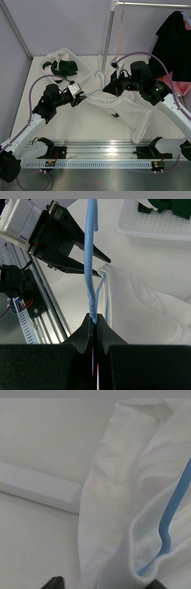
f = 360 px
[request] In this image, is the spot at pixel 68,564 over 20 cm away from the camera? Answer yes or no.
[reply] Yes
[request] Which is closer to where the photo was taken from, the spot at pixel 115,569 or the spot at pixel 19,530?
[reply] The spot at pixel 115,569
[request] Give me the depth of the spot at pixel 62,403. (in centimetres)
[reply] ~52.1 cm
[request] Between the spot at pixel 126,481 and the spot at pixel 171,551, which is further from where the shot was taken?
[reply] The spot at pixel 126,481
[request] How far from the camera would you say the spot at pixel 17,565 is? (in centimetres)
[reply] ~39.7 cm
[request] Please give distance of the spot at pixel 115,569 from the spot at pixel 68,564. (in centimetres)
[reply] ~25.8 cm
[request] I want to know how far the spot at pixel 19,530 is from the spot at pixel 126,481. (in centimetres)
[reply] ~13.7 cm
